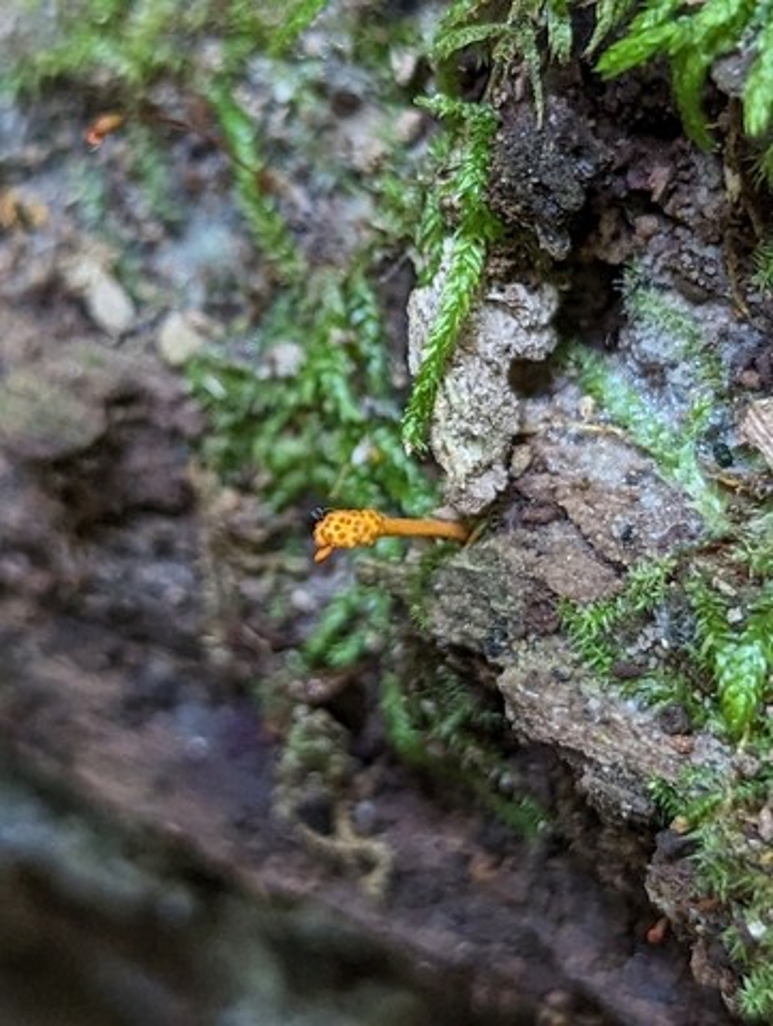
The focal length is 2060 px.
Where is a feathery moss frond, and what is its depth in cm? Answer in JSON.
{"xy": [459, 255], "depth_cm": 16.4}
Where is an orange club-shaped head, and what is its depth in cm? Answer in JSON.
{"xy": [375, 530], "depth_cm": 16.9}
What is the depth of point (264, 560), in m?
0.191
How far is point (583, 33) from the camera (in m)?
0.159
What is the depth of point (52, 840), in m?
0.183
